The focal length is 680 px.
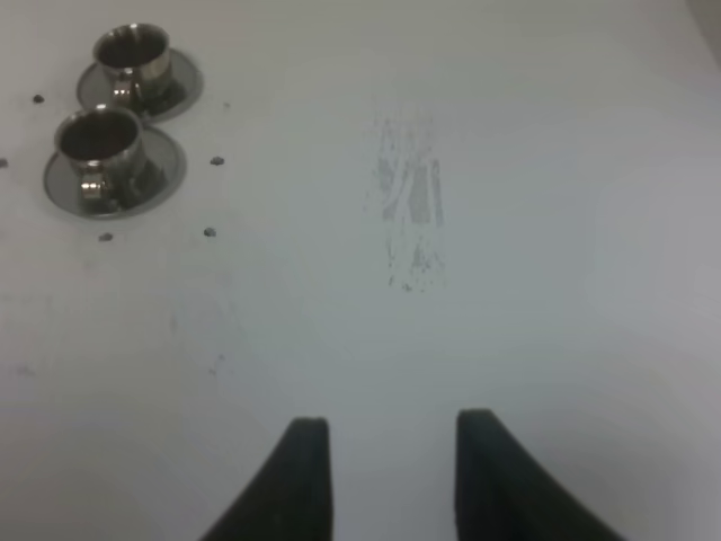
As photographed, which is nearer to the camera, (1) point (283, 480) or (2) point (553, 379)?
(1) point (283, 480)

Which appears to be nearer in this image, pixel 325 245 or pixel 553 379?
pixel 553 379

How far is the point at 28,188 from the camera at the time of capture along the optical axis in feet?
1.56

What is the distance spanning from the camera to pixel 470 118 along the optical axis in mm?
507

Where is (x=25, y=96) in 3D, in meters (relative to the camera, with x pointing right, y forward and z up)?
(-0.260, 0.537, 0.140)

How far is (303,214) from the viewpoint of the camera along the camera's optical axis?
1.493ft

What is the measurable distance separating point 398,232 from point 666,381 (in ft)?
0.59

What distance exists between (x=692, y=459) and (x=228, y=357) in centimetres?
25.2

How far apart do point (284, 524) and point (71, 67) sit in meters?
0.56

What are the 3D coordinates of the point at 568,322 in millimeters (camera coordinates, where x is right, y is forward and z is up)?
(123, 398, -28)

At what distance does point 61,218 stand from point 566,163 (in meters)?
0.35

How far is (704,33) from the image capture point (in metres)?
0.56

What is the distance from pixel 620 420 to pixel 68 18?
550 mm

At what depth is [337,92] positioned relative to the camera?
0.53 metres

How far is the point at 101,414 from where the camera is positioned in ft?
1.22

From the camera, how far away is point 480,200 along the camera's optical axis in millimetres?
458

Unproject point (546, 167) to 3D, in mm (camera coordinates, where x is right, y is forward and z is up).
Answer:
(132, 475, 75)

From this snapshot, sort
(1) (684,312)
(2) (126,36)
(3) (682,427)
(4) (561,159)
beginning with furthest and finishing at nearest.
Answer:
(2) (126,36) > (4) (561,159) > (1) (684,312) > (3) (682,427)

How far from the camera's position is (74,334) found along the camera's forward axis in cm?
40.3

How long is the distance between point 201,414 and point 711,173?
370mm

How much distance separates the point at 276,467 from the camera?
3.78 inches

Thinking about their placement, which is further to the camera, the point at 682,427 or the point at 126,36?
the point at 126,36

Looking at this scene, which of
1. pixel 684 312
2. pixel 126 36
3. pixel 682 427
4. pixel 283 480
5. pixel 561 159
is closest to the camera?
pixel 283 480
